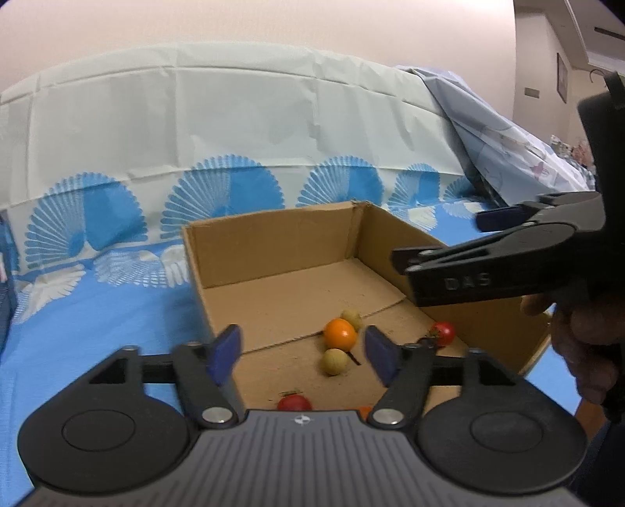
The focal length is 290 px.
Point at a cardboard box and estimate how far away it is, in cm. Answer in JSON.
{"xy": [274, 273], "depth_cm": 43.9}
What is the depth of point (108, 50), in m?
0.427
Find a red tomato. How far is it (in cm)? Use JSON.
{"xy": [293, 402], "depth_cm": 22.6}
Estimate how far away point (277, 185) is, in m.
0.626
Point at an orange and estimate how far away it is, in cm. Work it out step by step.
Location: (339, 333)
Edges: (323, 330), (356, 338)
Size in pixels = √((356 − 323)² + (338 − 330)²) = 34 px
Actual size ≈ 3.8 cm
Depth = focal length × actual size / size in pixels = 290 × 3.8 / 34 = 32.4 cm
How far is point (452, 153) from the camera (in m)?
0.892
